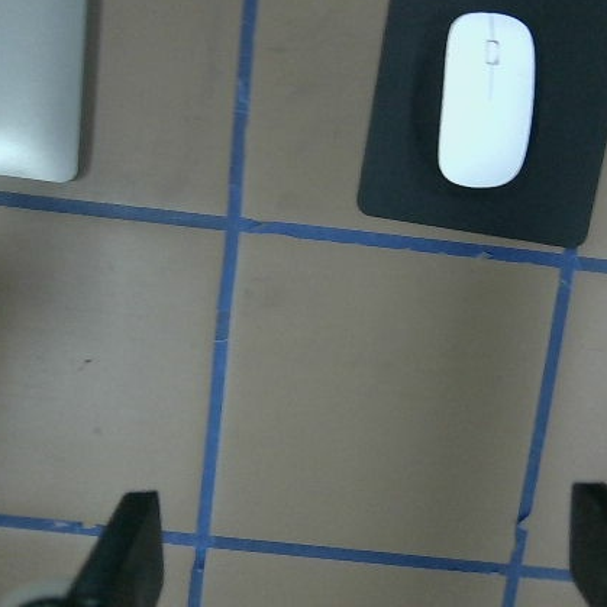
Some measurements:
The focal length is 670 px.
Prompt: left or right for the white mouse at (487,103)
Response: Right.

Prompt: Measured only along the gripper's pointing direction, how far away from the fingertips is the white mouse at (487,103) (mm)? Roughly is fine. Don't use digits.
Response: Two hundred eighty-two millimetres.

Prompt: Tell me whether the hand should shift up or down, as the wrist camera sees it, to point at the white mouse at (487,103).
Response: Up.

